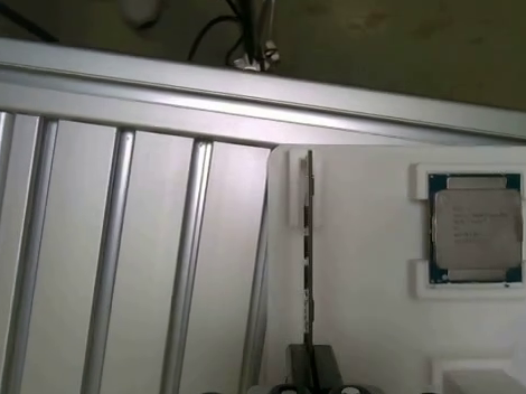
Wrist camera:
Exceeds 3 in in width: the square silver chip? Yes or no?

No.

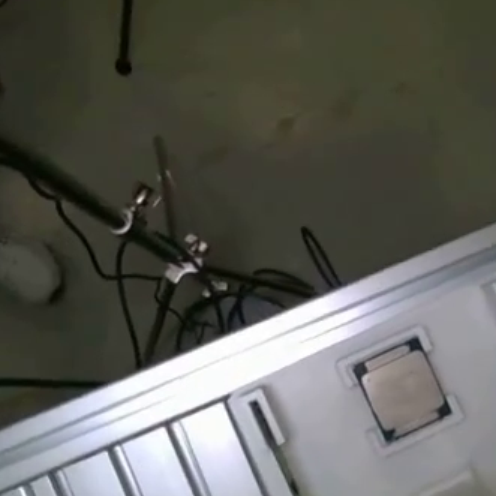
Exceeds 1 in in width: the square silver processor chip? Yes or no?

Yes.

